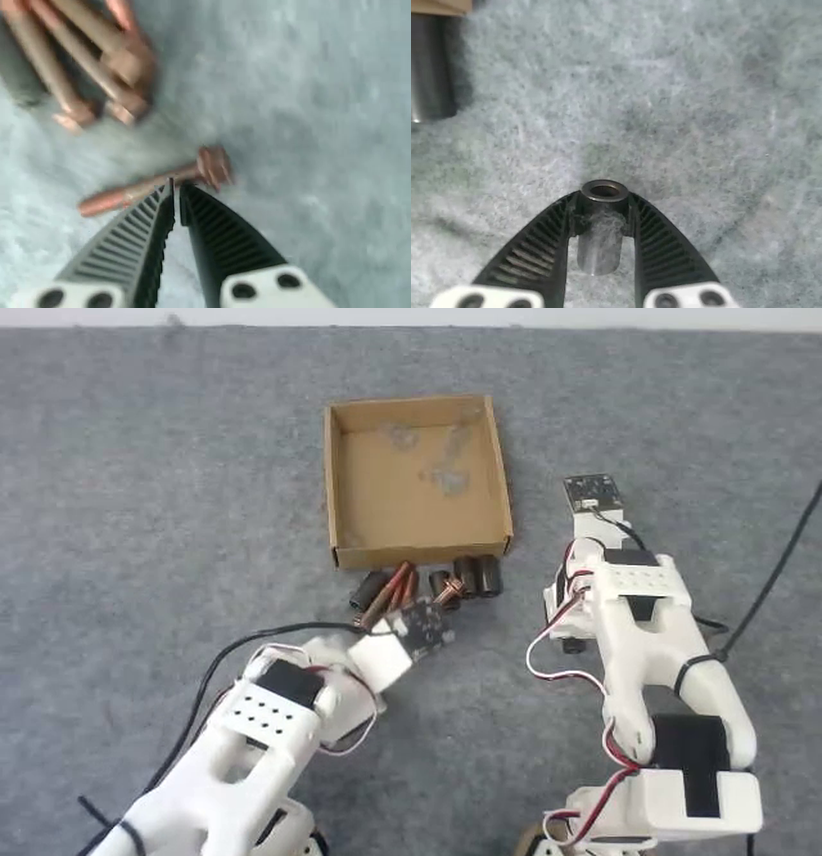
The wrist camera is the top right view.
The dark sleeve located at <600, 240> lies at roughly 0.11 m from the camera.
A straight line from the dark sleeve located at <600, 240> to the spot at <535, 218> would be 0.03 m long.
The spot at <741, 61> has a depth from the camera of 0.11 m.
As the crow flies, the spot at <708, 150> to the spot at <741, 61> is 0.04 m.
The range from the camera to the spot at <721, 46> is 0.11 m.
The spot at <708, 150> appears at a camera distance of 0.12 m.
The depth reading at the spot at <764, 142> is 0.12 m.
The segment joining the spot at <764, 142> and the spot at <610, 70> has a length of 0.07 m.
